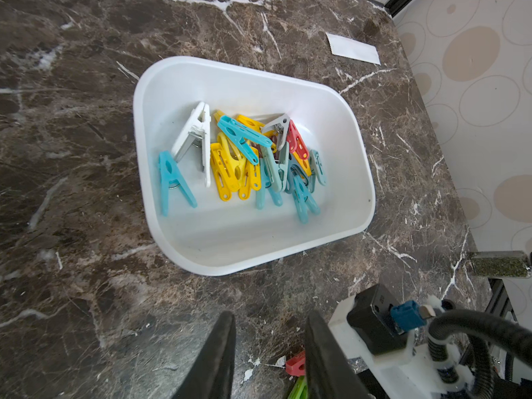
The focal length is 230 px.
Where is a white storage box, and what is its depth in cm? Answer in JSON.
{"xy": [221, 238], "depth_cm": 23.0}
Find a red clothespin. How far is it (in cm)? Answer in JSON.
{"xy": [296, 362], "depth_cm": 23.4}
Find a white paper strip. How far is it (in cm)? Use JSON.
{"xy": [346, 47], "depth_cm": 43.2}
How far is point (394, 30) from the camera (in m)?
0.569
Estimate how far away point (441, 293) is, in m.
0.426
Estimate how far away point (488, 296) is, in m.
0.524
